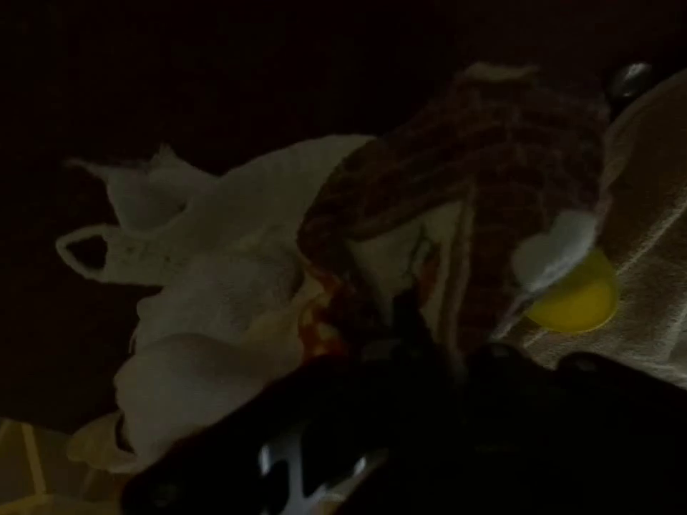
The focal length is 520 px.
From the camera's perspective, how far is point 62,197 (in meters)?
0.24

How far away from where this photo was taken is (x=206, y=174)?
0.24m

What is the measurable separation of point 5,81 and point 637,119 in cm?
27.4

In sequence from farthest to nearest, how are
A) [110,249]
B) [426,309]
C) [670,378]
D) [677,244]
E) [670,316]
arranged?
1. [670,378]
2. [670,316]
3. [677,244]
4. [110,249]
5. [426,309]

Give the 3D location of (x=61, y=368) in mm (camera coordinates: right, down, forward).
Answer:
(-192, 76, 353)

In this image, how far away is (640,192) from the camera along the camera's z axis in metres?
0.29

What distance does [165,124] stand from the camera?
22.1 cm

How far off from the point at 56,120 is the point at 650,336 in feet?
1.53

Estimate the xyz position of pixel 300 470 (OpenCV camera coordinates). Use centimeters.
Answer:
(-0.9, 4.5, 11.0)

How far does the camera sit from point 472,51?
0.22m

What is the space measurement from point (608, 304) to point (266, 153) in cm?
21.7

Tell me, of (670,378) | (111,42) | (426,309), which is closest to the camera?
(426,309)

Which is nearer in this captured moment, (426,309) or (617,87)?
(426,309)

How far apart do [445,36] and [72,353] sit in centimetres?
29.7

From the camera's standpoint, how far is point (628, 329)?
44.0 centimetres

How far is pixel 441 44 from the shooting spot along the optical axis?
21.1 centimetres

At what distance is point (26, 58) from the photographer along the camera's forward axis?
0.625 feet

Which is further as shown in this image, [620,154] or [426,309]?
[620,154]

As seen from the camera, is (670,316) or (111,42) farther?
(670,316)

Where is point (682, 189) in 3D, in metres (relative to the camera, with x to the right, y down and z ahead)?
(0.177, -0.035, 0.278)

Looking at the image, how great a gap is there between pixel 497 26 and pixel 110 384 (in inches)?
13.55

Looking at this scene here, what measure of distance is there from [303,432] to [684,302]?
16.17 inches

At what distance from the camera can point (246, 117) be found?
225mm
